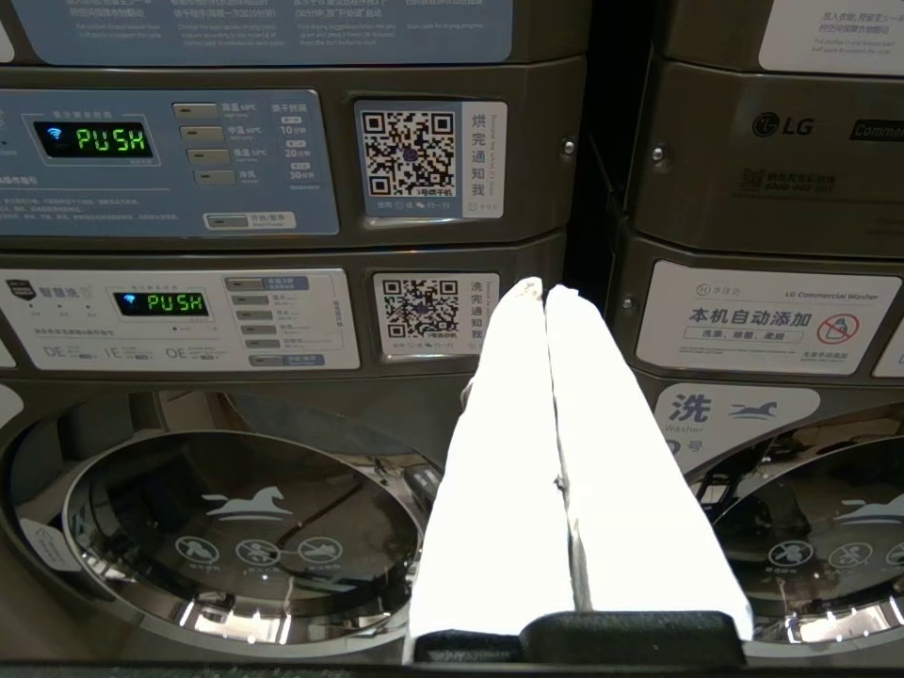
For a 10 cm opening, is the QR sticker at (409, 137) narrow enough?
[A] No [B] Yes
[B]
